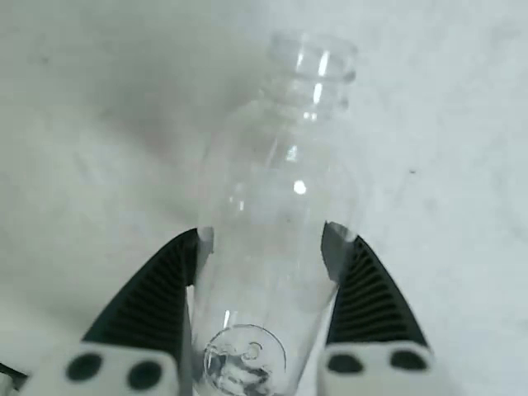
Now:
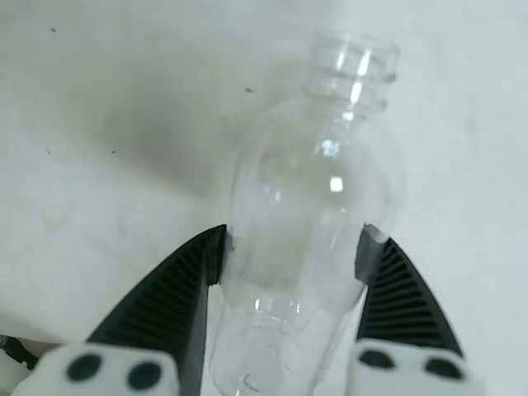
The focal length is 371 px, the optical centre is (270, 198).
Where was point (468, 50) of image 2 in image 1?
out of view
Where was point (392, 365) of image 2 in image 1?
on the gripper
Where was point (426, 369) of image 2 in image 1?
on the gripper
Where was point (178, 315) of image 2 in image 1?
on the gripper
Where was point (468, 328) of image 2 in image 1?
out of view
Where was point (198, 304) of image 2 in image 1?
on the gripper
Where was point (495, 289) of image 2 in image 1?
out of view
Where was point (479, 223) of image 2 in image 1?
out of view
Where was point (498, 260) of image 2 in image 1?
out of view
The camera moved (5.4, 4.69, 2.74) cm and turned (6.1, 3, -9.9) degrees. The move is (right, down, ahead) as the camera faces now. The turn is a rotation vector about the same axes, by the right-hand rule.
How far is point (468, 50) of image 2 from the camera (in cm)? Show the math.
Match in image 1: out of view, so can't triangulate
Depth by eye ≈ 10.0 cm
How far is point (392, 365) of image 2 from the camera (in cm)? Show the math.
Match in image 1: it moves with the camera, so can't triangulate
Depth by eye ≈ 7.6 cm
